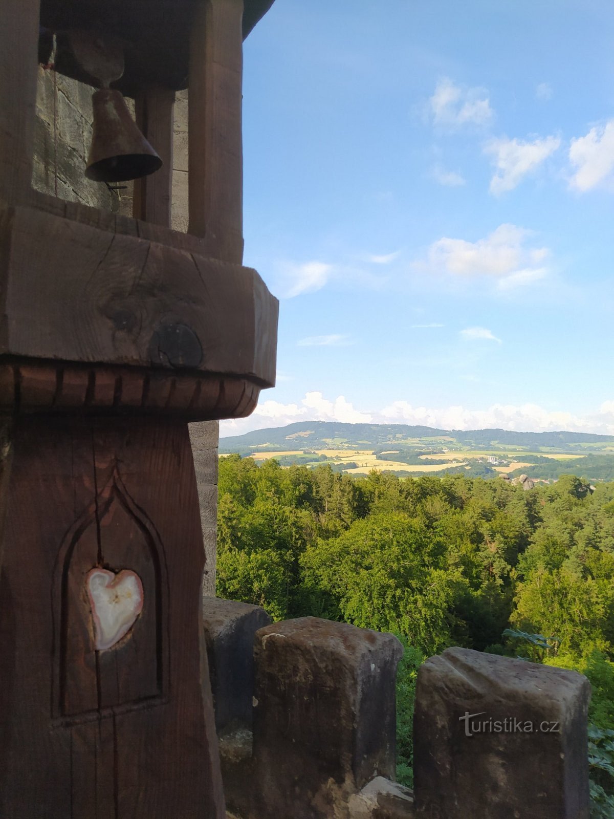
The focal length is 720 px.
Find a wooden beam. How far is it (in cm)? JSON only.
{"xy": [162, 144], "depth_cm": 119.2}
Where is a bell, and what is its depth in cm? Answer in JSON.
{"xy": [117, 143], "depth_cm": 103.2}
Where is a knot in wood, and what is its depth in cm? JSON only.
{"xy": [175, 346], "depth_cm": 82.3}
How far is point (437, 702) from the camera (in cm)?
110.0
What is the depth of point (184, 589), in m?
0.91
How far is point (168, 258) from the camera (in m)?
0.83
